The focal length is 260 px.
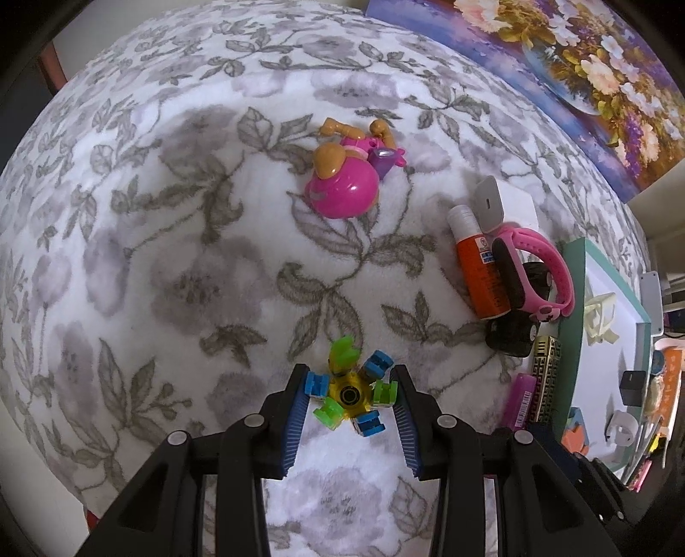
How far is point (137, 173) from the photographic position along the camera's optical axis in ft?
0.42

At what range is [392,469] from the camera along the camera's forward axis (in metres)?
0.13

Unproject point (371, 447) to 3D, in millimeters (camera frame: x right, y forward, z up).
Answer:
(14, 133, -83)

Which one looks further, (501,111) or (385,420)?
(501,111)

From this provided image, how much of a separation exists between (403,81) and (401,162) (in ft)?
0.36

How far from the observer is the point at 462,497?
0.155 feet

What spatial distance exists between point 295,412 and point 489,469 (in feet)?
0.23

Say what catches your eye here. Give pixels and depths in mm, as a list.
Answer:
- orange bottle [478,269]: 144 mm
- yellow spinner toy [346,392]: 104 mm

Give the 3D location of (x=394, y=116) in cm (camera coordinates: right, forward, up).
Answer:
(3.8, 17.4, 15.1)

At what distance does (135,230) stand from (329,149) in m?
0.13

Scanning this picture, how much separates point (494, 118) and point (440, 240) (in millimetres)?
179

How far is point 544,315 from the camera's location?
0.12 m

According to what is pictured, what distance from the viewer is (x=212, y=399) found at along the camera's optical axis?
0.397 feet

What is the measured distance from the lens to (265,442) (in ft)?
0.24

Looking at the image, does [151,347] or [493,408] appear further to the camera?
[493,408]

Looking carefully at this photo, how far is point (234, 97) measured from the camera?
149mm

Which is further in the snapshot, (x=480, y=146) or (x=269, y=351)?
(x=480, y=146)

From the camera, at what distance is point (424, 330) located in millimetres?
149
